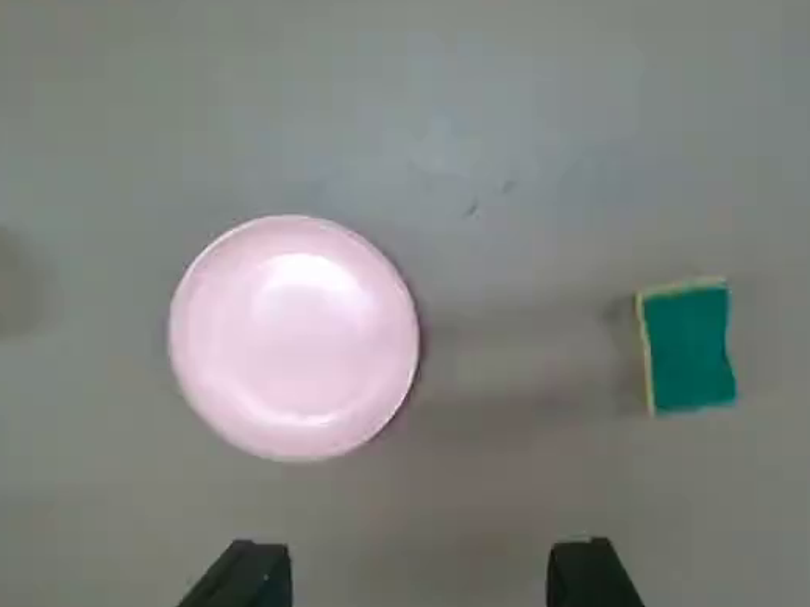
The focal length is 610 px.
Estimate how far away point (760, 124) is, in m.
0.467
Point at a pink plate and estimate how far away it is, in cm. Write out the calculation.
Location: (295, 325)
Edges: (169, 337), (417, 337)
Size in pixels = 417 - 169 = 248 px
True size ≈ 20.0 cm
Depth = focal length · true size / size in pixels = 610 · 20.0 / 248 = 49.2 cm
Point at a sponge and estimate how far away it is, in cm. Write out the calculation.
Location: (681, 315)
Edges: (681, 283), (695, 409)
Size in pixels = √((695 - 681)² + (409 - 283)²) = 127 px
True size ≈ 10.3 cm
Depth = focal length · true size / size in pixels = 610 · 10.3 / 127 = 49.5 cm
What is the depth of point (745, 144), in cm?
47.1
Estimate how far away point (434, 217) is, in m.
0.486
